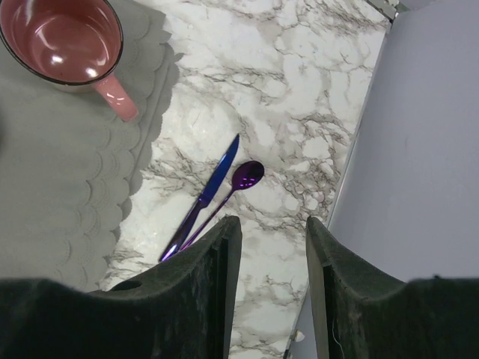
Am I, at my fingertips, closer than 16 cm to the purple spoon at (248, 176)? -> No.
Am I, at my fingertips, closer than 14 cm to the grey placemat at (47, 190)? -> No.
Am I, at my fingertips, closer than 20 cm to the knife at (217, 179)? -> No.
